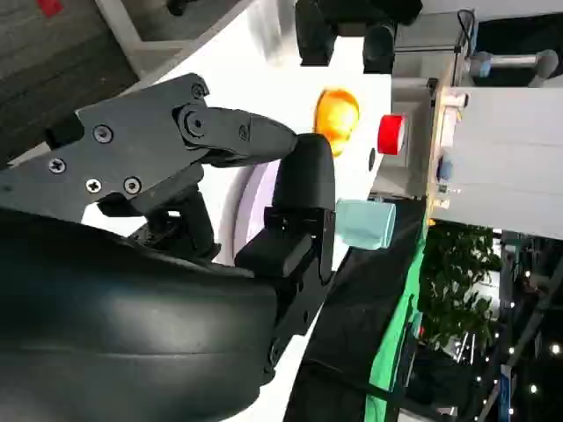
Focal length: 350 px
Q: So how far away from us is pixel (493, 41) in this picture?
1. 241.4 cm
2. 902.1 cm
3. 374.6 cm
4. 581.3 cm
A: 1. 241.4 cm
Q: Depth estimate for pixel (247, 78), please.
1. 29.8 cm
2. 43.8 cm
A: 1. 29.8 cm
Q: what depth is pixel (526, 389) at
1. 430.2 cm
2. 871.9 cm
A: 1. 430.2 cm
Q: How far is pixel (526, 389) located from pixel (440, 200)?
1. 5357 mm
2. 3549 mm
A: 2. 3549 mm
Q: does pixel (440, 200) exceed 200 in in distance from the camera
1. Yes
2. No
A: 2. No
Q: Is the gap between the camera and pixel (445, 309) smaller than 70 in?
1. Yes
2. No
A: 2. No
